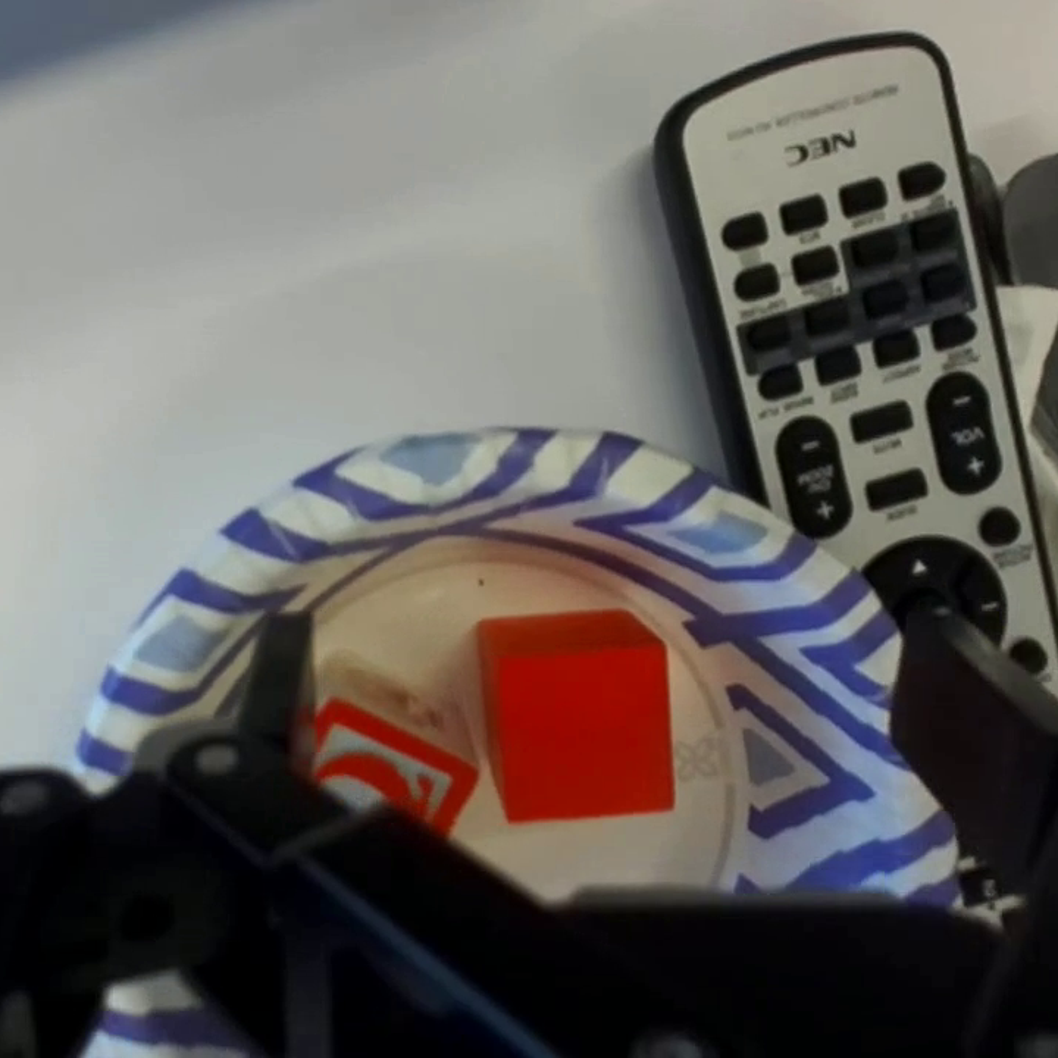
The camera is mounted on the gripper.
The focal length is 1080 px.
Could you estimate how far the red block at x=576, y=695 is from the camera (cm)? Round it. Looks like 19 cm.
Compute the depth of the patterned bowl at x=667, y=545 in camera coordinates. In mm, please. Somewhere near 184 mm.
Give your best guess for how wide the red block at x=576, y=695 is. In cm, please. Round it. That'd be about 3 cm.
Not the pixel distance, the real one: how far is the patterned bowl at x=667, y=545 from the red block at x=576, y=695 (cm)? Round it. roughly 3 cm
